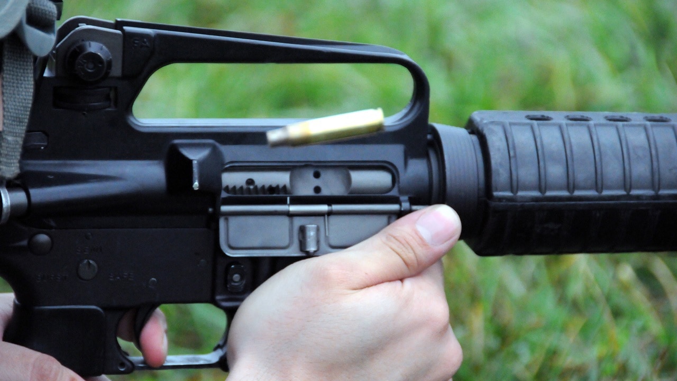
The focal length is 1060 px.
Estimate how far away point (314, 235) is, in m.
0.446
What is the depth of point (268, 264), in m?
0.451
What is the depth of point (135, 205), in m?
0.436
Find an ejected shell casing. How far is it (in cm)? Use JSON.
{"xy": [328, 128], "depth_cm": 40.4}
